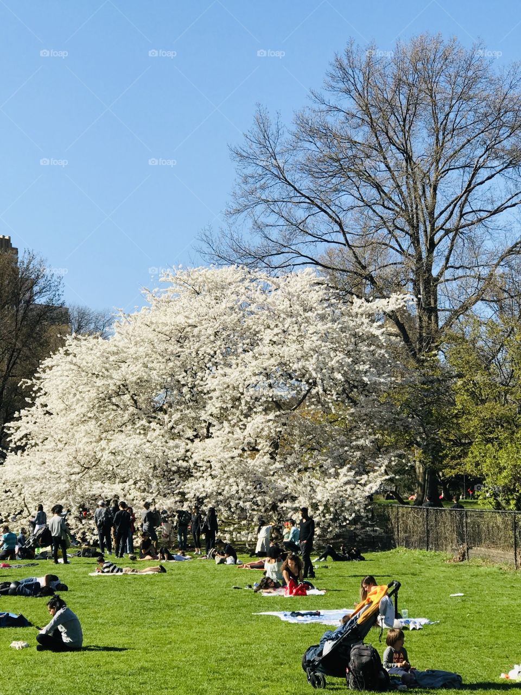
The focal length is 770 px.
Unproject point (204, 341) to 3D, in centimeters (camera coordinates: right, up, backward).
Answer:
(-214, 24, -2939)

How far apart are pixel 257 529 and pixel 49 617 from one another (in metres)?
13.9

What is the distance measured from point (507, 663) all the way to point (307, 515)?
29.9ft

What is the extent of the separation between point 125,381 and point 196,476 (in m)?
4.72

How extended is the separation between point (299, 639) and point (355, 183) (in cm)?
2453

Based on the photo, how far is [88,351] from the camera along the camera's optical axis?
30500 millimetres

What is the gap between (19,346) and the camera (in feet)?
148

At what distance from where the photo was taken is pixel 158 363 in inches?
1156

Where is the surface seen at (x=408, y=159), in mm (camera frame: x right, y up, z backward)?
(6213, 7901, -32469)

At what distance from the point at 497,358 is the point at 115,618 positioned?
57.6 feet

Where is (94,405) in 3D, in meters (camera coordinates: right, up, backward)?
(-6.43, -2.24, -29.97)

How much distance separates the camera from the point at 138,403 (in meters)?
30.1

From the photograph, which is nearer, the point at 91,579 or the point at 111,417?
the point at 91,579

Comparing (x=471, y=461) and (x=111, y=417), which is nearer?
(x=471, y=461)

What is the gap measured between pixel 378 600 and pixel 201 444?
1788 centimetres

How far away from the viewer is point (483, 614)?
1413 cm

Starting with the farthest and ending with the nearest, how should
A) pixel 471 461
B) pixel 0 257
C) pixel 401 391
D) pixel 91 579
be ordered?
pixel 0 257 > pixel 401 391 > pixel 471 461 > pixel 91 579

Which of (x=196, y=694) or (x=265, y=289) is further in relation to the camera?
(x=265, y=289)

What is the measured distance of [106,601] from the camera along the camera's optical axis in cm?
1539

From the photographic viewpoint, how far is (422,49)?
31.4 m

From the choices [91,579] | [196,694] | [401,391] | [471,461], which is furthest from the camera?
[401,391]

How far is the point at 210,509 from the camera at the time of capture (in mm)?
24438

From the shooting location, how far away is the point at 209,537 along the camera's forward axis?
2453 cm
